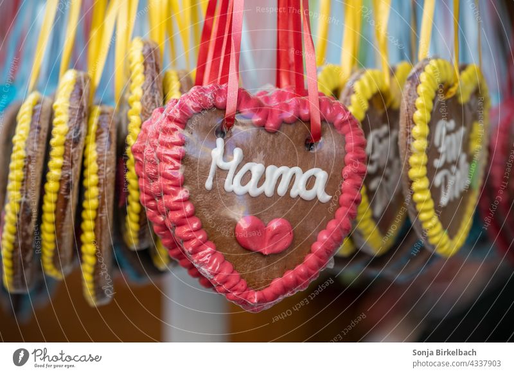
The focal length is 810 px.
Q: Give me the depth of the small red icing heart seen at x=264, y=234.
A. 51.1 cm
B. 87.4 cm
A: A
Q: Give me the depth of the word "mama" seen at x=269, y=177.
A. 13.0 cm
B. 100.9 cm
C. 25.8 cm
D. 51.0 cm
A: D
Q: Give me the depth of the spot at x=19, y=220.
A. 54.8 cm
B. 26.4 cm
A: A
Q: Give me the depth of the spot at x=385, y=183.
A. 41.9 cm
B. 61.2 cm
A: B
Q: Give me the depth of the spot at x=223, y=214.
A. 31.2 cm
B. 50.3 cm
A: B
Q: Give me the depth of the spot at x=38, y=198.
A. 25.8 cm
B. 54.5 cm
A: B
